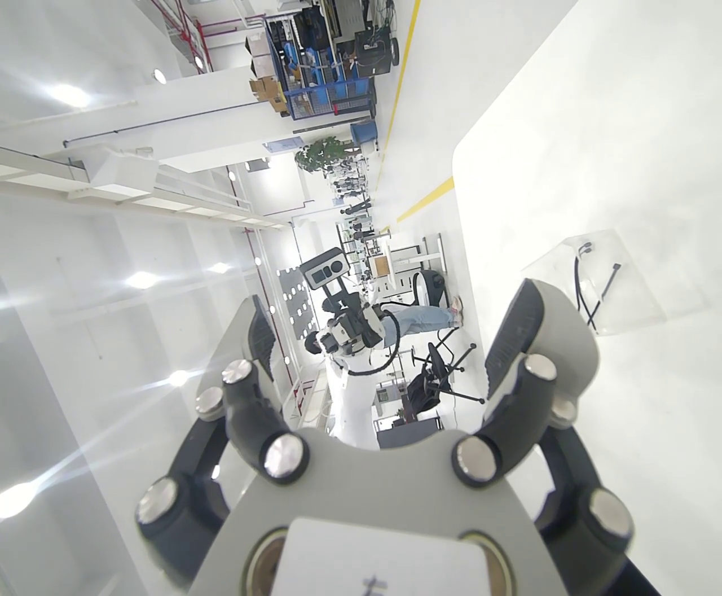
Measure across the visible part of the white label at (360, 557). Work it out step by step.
True size ≈ 3.6 cm
Opposite edges: (281, 557), (484, 557)
Size in pixels = 484 - 281 = 203 px
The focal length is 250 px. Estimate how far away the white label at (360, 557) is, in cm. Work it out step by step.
Depth = focal length · true size / size in pixels = 250 · 3.6 / 203 = 4.4 cm
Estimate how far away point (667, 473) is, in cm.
22.3
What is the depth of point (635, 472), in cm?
25.5
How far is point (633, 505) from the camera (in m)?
0.265
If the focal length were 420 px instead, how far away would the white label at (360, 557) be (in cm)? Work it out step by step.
Depth = focal length · true size / size in pixels = 420 · 3.6 / 203 = 7.4 cm
